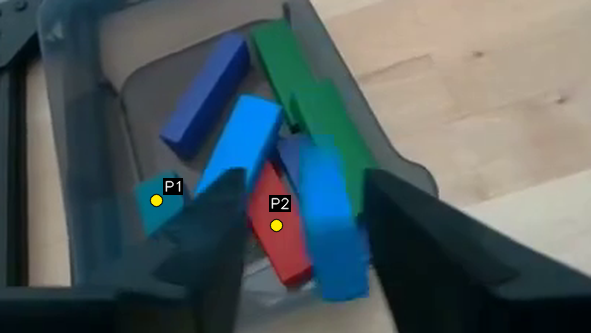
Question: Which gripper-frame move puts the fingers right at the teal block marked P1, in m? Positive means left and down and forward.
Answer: [+0.065, +0.079, +0.128]

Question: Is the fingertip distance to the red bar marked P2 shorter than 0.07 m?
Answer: no

